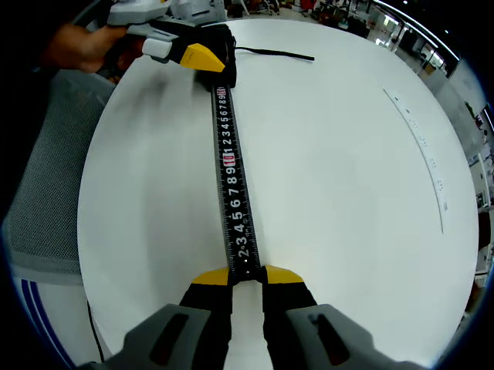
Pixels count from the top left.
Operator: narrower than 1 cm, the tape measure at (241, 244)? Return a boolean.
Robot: False
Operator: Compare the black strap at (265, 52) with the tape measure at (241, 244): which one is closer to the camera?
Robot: It's the tape measure.
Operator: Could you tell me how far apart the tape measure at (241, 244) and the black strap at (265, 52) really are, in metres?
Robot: I'd say 0.30 m.
